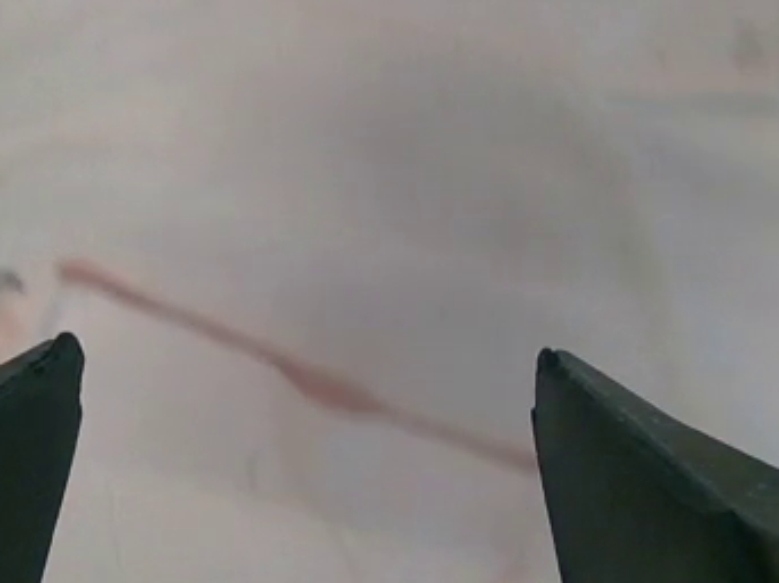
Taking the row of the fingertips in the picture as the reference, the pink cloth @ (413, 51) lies above it.
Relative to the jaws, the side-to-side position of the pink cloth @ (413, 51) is 26 mm to the right.
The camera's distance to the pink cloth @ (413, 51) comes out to 263 mm.
